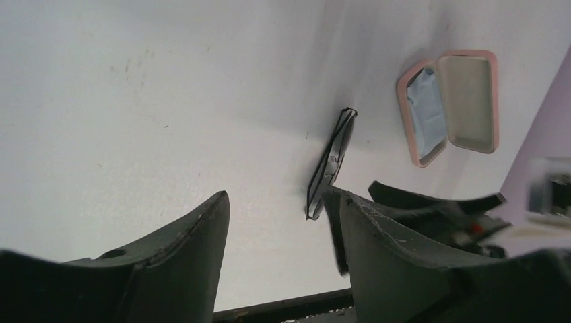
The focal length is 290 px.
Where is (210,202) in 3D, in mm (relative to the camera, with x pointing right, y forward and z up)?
(-33, 124, -17)

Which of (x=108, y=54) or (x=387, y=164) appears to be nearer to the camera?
(x=108, y=54)

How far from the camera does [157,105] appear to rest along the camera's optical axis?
242 millimetres

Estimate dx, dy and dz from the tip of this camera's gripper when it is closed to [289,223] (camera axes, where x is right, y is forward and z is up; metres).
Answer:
(0.004, 0.220, -0.060)

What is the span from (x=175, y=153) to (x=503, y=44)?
56.3 cm

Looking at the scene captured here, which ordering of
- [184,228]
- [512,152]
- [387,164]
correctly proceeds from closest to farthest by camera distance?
1. [184,228]
2. [387,164]
3. [512,152]

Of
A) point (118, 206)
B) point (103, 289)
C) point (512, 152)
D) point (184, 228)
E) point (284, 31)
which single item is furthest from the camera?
point (512, 152)

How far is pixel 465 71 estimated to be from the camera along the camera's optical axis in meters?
0.371

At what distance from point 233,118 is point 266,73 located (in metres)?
0.054

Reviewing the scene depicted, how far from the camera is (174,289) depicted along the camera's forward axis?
0.245 feet

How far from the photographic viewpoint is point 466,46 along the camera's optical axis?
440 millimetres

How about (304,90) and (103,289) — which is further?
(304,90)

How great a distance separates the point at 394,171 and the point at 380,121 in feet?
0.323

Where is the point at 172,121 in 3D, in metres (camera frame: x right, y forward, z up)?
(-0.100, 0.253, 0.036)

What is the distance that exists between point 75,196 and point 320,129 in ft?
0.816

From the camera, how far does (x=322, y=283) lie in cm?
45.0

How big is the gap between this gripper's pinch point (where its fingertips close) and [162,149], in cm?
15.6

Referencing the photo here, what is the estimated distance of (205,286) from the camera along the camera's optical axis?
0.336ft

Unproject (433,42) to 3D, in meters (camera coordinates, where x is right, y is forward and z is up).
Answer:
(0.203, 0.398, 0.167)

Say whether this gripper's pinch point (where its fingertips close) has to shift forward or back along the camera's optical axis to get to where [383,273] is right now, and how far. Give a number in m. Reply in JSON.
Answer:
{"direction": "back", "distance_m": 0.069}

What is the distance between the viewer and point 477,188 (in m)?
0.636

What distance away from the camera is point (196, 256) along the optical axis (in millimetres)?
92

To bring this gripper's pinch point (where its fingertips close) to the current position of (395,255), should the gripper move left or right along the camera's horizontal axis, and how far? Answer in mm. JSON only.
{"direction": "right", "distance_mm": 29}

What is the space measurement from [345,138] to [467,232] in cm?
19.3

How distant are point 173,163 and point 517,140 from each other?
749mm

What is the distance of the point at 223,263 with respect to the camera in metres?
0.336

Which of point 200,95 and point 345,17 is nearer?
point 200,95
